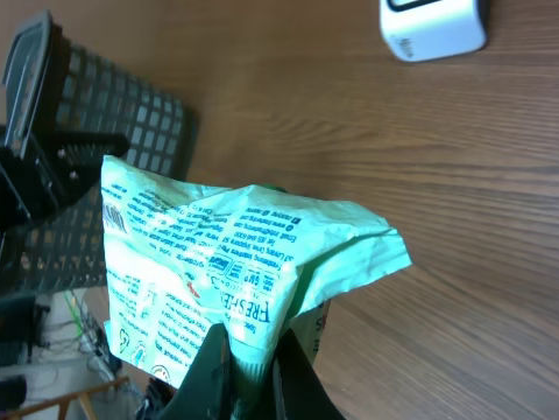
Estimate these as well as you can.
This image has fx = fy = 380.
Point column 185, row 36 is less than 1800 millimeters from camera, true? yes
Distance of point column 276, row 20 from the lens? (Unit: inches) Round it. Depth: 23 inches.
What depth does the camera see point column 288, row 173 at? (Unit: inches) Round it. It's about 20 inches away.
